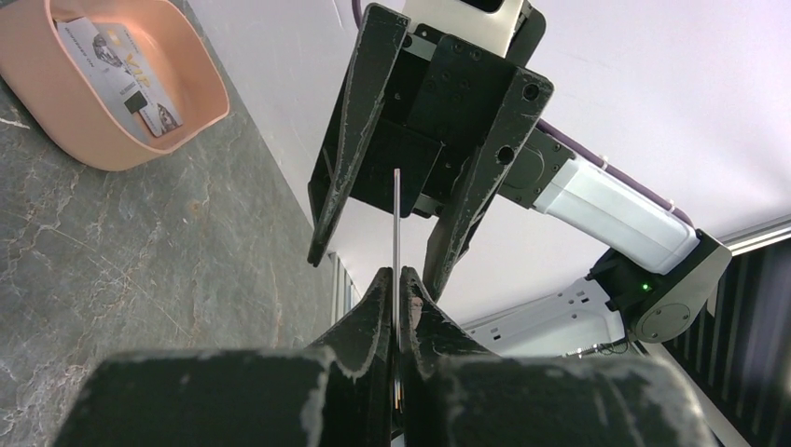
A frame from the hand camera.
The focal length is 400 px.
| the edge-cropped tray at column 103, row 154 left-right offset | left: 17.1 cm |
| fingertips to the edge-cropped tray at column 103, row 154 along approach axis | 10.0 cm |
